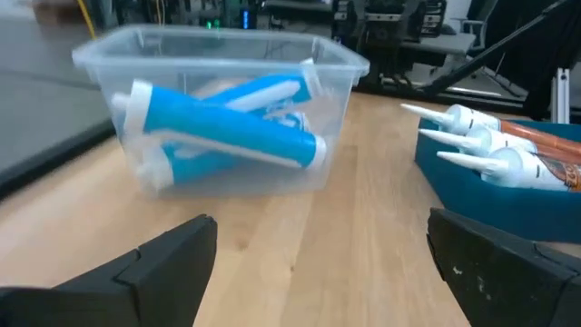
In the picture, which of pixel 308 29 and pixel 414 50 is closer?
pixel 414 50

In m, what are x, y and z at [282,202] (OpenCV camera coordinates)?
(-0.011, 0.040, 0.331)

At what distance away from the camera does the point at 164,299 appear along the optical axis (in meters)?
0.071

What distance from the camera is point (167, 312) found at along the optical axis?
7.2 cm

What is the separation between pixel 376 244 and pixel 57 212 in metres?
0.319

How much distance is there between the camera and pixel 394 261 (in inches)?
10.69

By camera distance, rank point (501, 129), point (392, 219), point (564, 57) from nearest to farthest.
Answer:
point (392, 219), point (501, 129), point (564, 57)

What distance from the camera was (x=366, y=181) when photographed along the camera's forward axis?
37.7cm

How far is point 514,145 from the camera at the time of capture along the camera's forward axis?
0.316m

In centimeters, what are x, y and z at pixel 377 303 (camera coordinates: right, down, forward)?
(6.8, 11.0, 23.4)

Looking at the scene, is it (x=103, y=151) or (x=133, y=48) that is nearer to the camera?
(x=133, y=48)

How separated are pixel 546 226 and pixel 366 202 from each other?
0.584 ft

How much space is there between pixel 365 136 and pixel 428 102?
0.279 m

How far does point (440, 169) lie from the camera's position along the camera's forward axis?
351mm

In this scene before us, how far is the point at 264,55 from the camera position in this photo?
1.299ft

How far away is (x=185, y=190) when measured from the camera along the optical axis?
31.9cm

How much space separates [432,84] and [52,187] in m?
0.706
